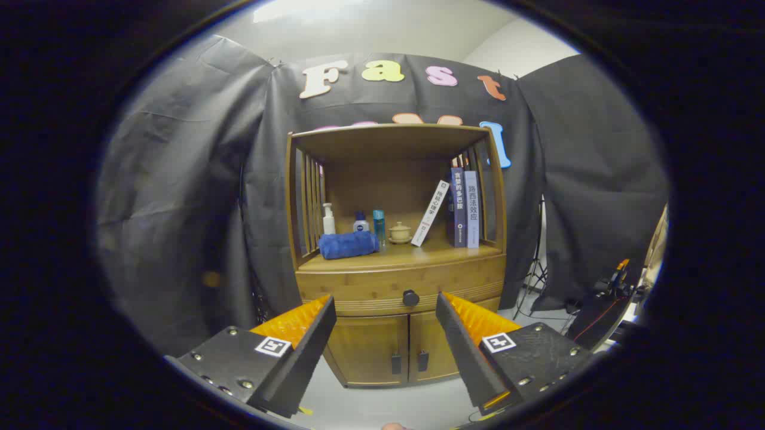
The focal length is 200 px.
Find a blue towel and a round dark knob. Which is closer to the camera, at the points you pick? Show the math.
Blue towel: at (354, 243), depth ≈ 54.6 cm
Round dark knob: at (410, 296), depth ≈ 40.4 cm
Comparison: 40.4 < 54.6
Closer: round dark knob
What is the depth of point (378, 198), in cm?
79.6
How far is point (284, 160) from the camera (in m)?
0.76
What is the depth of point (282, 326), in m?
0.09
